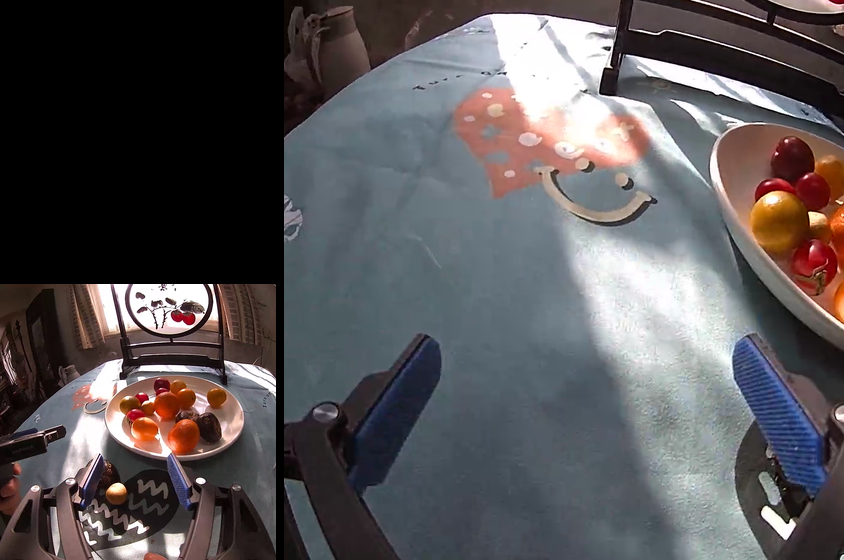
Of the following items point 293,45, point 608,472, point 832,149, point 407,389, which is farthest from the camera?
point 293,45

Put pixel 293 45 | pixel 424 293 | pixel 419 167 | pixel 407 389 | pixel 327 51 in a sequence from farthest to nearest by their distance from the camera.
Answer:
pixel 293 45 → pixel 327 51 → pixel 419 167 → pixel 424 293 → pixel 407 389

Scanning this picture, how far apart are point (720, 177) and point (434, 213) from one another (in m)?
0.174

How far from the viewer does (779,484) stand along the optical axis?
0.428 feet

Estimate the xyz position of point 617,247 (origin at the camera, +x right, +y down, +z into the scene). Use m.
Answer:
(0.031, -0.018, 0.209)

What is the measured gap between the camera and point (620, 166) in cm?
25.6

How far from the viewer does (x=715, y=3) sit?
2.355ft

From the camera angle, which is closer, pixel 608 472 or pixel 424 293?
pixel 608 472

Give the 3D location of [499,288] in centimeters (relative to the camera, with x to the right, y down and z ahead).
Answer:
(-3.2, 0.4, 18.3)

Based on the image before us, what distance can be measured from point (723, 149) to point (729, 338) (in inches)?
5.66

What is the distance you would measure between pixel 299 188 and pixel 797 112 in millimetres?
564

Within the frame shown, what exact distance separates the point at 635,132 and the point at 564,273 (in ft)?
0.508

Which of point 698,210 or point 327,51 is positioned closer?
point 698,210

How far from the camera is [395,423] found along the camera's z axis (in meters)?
0.085

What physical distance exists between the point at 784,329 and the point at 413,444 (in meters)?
0.193

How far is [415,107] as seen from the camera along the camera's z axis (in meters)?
0.265

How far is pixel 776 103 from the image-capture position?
39.4cm

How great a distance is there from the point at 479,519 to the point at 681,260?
6.71 inches

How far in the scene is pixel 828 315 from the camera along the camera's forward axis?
0.142 m

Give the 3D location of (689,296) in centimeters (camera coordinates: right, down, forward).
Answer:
(6.7, 1.0, 19.1)

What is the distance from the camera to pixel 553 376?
159 mm

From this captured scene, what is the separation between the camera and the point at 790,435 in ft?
0.242
